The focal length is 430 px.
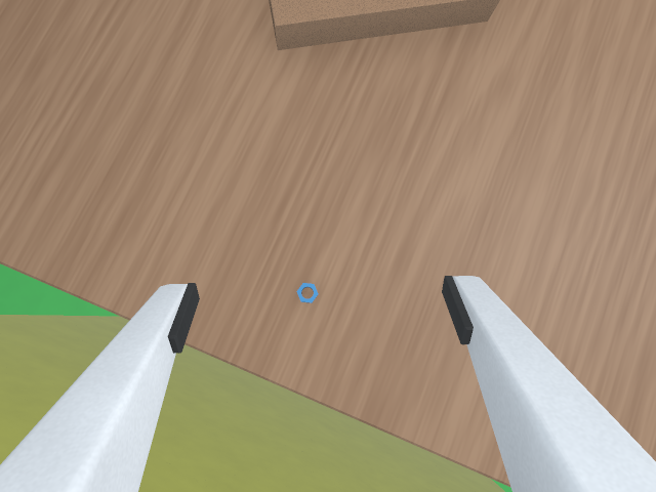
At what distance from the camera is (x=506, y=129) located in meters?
0.405

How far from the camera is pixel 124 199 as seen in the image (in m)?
0.379

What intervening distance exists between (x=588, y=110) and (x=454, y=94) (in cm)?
13.1

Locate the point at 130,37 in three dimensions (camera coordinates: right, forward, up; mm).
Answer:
(-186, 405, 197)

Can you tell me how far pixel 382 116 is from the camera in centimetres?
40.2

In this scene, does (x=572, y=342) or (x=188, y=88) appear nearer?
(x=572, y=342)

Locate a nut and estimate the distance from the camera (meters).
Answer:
[304, 286], 0.364 meters

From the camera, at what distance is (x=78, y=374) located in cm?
60.4

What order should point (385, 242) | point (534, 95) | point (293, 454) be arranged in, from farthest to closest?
1. point (293, 454)
2. point (534, 95)
3. point (385, 242)

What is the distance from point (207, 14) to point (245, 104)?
9.9 cm

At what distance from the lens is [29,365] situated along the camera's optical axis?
0.561 m

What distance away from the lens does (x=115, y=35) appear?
0.405 meters

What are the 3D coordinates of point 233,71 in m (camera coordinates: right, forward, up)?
(-0.089, 0.404, 0.164)

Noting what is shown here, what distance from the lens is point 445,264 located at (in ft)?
1.250

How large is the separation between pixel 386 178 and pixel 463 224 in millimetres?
81

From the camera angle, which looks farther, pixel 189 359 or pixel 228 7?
pixel 189 359

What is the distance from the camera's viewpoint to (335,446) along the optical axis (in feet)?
2.653

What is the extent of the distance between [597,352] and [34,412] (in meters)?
0.547
